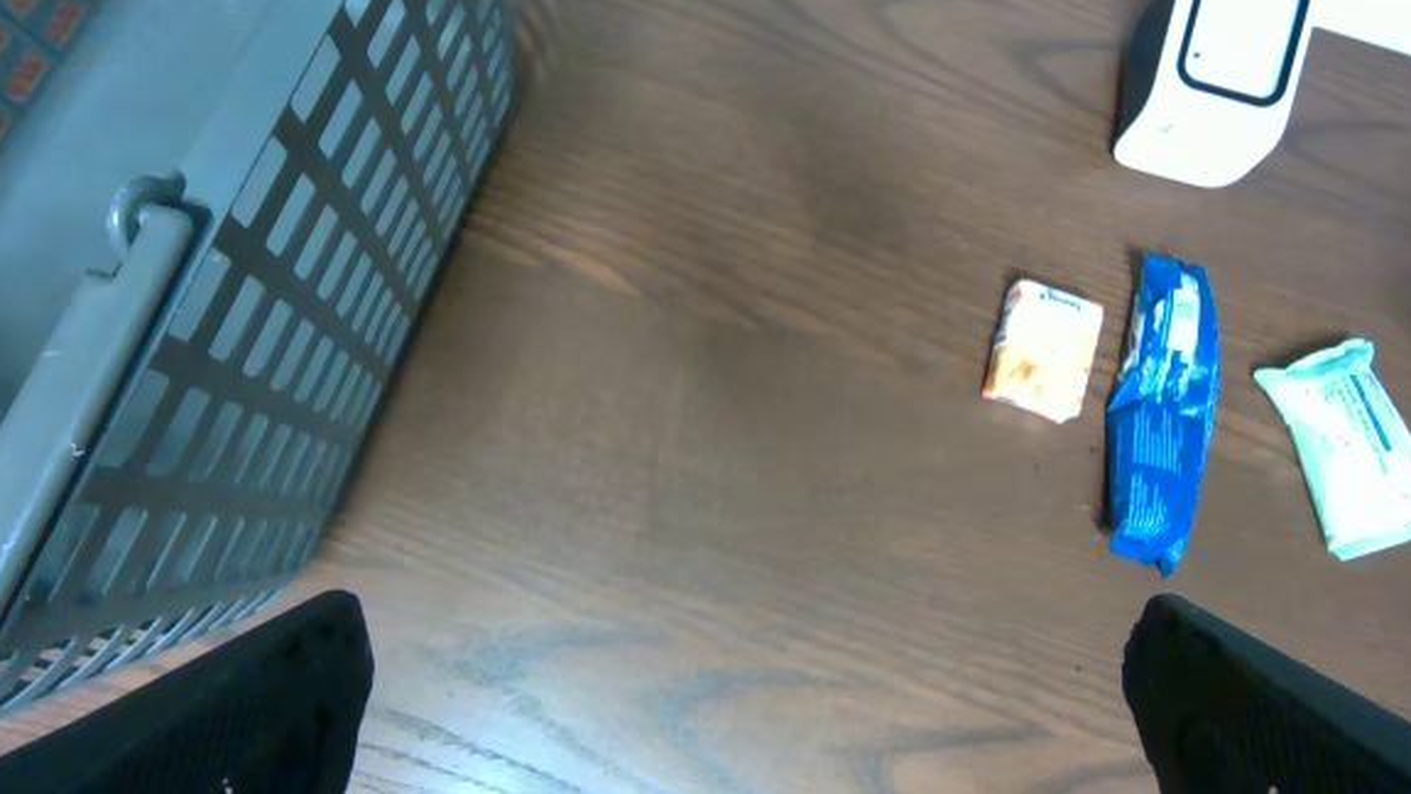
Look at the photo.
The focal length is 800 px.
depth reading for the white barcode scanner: 19.0 inches
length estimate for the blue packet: 7.2 inches
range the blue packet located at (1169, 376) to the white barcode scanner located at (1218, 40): 8.2 inches
